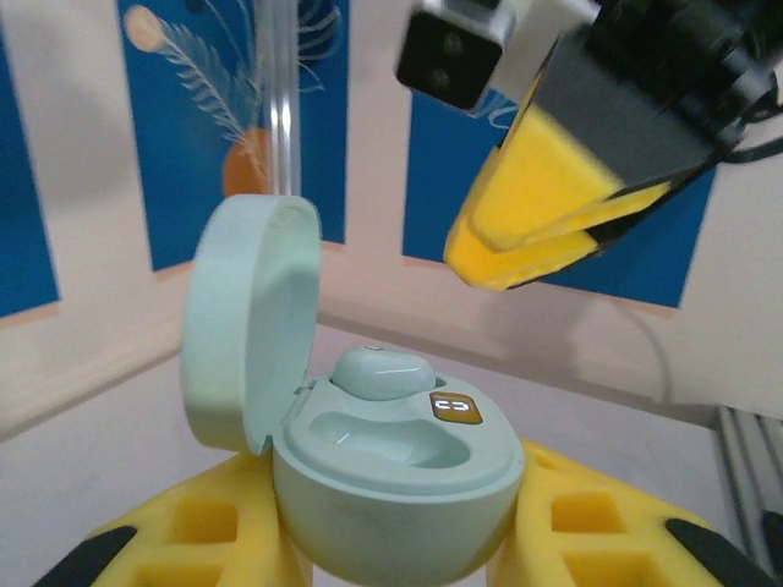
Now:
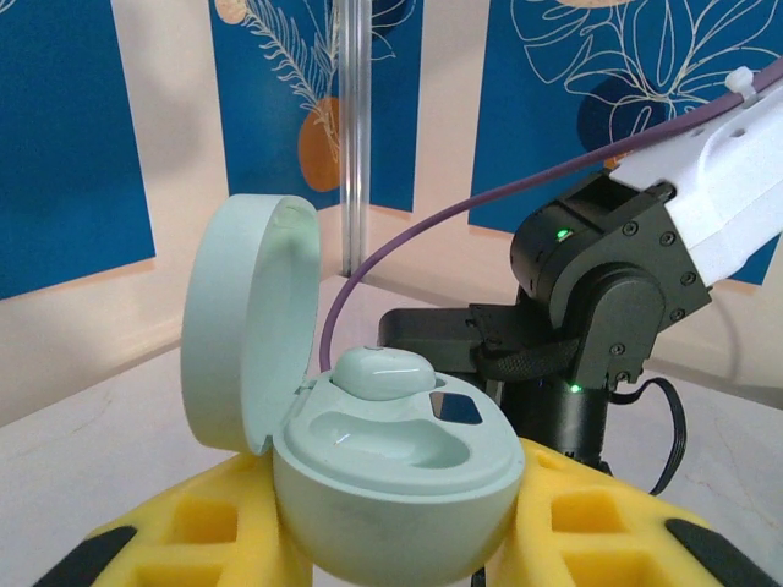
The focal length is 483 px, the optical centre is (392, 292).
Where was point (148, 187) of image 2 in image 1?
[54, 220]
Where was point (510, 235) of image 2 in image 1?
[444, 265]
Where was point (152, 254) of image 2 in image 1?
[56, 298]
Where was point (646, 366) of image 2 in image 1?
[581, 390]
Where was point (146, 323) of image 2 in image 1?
[50, 374]
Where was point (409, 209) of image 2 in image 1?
[342, 241]
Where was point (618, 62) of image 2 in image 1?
hidden
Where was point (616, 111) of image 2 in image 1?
hidden
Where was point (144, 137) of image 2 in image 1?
[46, 169]
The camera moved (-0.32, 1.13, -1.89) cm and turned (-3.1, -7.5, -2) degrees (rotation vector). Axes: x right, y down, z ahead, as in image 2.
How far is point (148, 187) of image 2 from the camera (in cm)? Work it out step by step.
Match in image 1: (54, 220)
Lens distortion: small
Corrected for the turn = (54, 220) rotated by (3.1, 7.5, 2) degrees = (141, 190)
Parallax in x = 141 - 148 = -7 px, too small to triangulate
Depth ~ 59.8 cm
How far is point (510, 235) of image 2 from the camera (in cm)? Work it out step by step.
Match in image 1: (444, 265)
Lens distortion: small
Corrected for the turn = (444, 265) rotated by (3.1, 7.5, 2) degrees = (511, 241)
Parallax in y = 241 - 235 = 6 px, too small to triangulate
Depth ~ 78.2 cm
